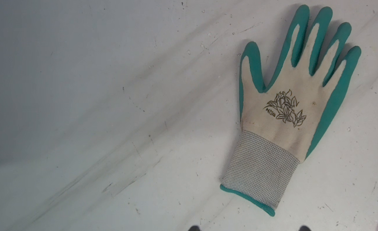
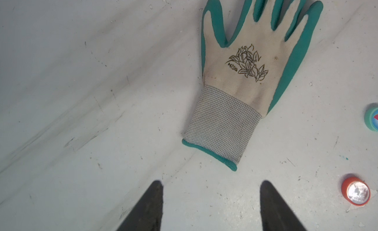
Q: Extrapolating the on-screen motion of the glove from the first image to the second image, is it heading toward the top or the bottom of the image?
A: the top
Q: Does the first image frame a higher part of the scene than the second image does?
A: yes
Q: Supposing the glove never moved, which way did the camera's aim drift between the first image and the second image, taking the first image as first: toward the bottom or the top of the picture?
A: the bottom
